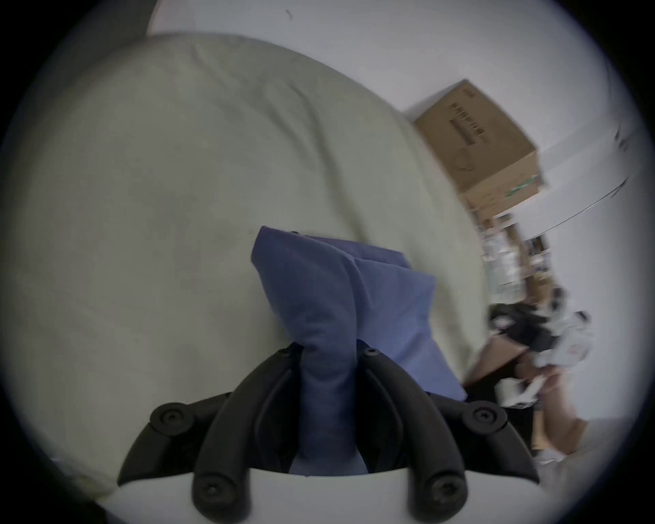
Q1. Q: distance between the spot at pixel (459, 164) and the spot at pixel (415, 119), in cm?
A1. 45.3

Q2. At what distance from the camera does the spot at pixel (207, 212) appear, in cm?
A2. 14.0

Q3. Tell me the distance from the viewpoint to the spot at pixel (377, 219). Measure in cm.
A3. 25.5

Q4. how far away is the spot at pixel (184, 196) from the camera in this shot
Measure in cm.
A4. 13.2

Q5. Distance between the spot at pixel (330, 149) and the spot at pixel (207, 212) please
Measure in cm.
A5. 20.6

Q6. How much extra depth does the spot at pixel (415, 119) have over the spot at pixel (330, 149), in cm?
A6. 64.0

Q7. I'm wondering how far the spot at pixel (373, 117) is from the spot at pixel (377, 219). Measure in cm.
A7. 44.1

